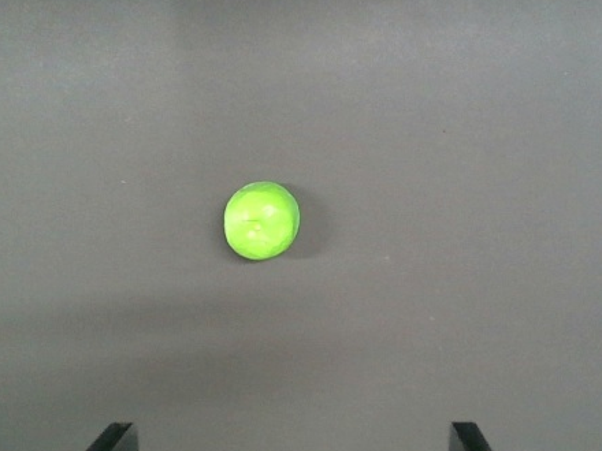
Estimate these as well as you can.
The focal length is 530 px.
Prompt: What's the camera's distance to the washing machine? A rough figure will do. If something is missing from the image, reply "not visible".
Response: not visible

Prompt: Point to the apple. If something is missing from the image, reply "not visible".
Response: <262, 220>

Prompt: the depth at the spot at pixel <576, 250>? A rough figure will do.
Response: 57 centimeters.

Prompt: What's the depth to the spot at pixel <597, 75>? A rough figure will do.
Response: 54 centimeters.

